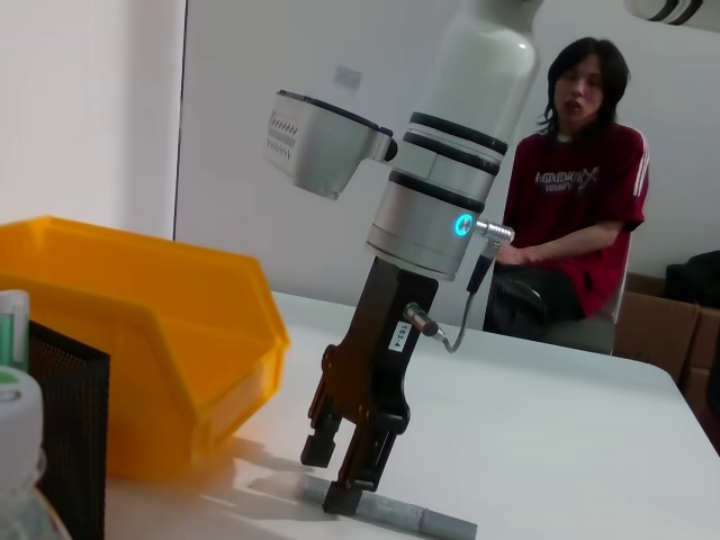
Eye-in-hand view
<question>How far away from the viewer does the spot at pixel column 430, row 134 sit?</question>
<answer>about 36 cm</answer>
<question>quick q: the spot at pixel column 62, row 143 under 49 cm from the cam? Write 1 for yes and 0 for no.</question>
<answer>0</answer>
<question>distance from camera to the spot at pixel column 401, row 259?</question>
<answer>about 37 cm</answer>
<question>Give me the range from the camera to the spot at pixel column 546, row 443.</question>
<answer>about 55 cm</answer>
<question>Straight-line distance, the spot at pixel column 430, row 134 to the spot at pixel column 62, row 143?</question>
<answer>about 40 cm</answer>
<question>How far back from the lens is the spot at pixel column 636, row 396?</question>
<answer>about 67 cm</answer>
